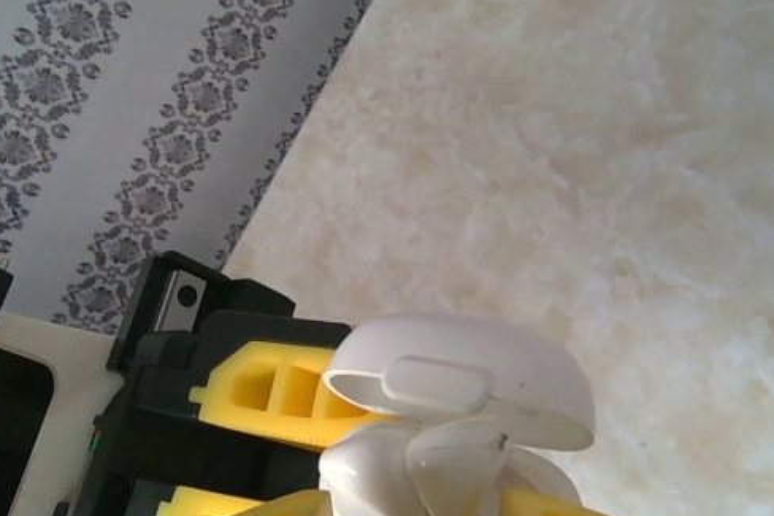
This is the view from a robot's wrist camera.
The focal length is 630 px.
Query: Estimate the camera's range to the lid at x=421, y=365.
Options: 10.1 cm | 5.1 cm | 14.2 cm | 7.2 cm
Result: 10.1 cm
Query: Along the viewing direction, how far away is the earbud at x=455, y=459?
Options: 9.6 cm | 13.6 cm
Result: 9.6 cm
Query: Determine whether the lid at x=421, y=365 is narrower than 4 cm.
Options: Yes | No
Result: Yes
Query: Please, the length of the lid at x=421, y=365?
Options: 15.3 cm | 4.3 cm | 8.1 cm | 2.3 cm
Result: 4.3 cm
